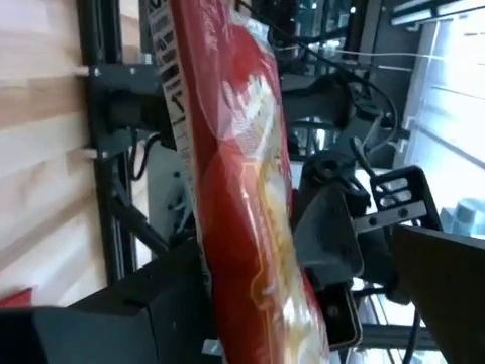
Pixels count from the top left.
What lateral and vertical jog brings the TCP onto the line toward the red popcorn bag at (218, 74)? -> left: 0.9 inches, up: 2.1 inches
